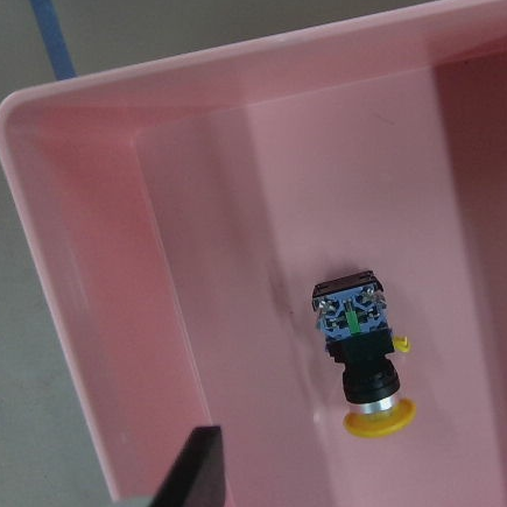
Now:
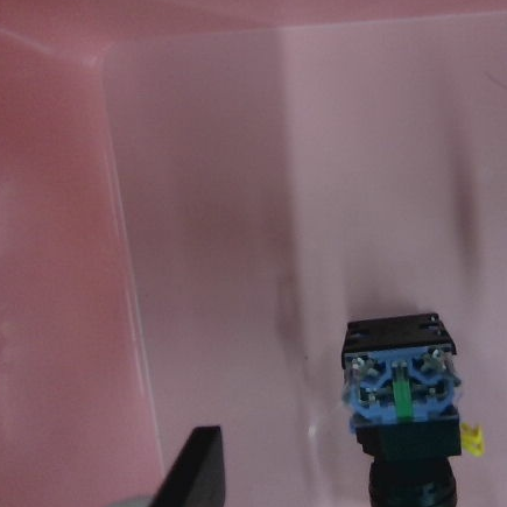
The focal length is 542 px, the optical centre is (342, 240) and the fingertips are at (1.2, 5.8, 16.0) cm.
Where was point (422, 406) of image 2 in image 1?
[365, 324]
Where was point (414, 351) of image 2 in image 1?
[354, 290]
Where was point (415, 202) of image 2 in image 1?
[346, 202]
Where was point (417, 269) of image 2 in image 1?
[355, 244]
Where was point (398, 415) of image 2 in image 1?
[351, 332]
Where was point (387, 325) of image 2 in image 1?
[339, 281]
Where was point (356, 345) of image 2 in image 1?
[318, 293]
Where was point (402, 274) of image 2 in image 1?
[346, 249]
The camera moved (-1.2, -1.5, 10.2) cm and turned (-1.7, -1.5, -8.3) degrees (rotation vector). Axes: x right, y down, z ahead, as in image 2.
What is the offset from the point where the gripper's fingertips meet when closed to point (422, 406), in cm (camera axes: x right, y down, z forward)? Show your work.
Same point in image 1: (365, 324)
Lens distortion: small
With the camera's turn undone = (365, 324) rotated by (1.7, 1.5, 8.3) degrees = (368, 311)
Shift in y = 311 - 406 = -95 px
Pixels from centre = 311 - 240 = 71 px
Depth = (focal length * move down - pixels from centre * move ahead) / shift = (542 * (-1.5) - 71 * 10.2) / (-95) = (-813 - 724.2) / (-95) = -1537.2 / (-95) = 16.2 cm
Right of the camera = (x - centre x) * depth / focal length = (422 - 342) * 16.2 / 542 = 2.4 cm
Down from the camera = (y - centre y) * depth / focal length = (406 - 240) * 16.2 / 542 = 5.0 cm
From the fingertips = (right, down, depth) - fingertips = (2.4, 5.0, 16.2) - (1.2, 5.8, 16.0) = (1.2, -0.8, 0.2) cm
If I closed now, would that point be between the fingertips? yes
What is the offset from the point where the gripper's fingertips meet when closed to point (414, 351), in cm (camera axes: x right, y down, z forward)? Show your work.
Same point in image 1: (354, 290)
Lens distortion: small
With the camera's turn undone = (354, 290) rotated by (1.7, 1.5, 8.3) degrees = (362, 276)
Shift in y = 276 - 351 = -75 px
Pixels from centre = 276 - 240 = 36 px
Depth = (focal length * move down - pixels from centre * move ahead) / shift = (542 * (-1.5) - 36 * 10.2) / (-75) = (-813 - 367.2) / (-75) = -1180.2 / (-75) = 15.7 cm
Right of the camera = (x - centre x) * depth / focal length = (414 - 342) * 15.7 / 542 = 2.1 cm
Down from the camera = (y - centre y) * depth / focal length = (351 - 240) * 15.7 / 542 = 3.2 cm
From the fingertips = (right, down, depth) - fingertips = (2.1, 3.2, 15.7) - (1.2, 5.8, 16.0) = (0.9, -2.6, -0.3) cm
If I closed now, would that point be between the fingertips? no
